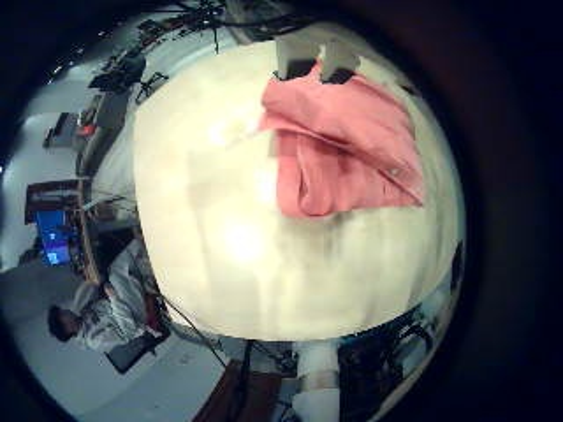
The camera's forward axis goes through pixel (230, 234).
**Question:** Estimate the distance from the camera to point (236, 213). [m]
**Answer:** Approx. 0.226 m.

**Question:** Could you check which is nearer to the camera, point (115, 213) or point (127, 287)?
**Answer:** Point (127, 287).

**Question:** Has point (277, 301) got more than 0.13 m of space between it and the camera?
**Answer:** Yes.

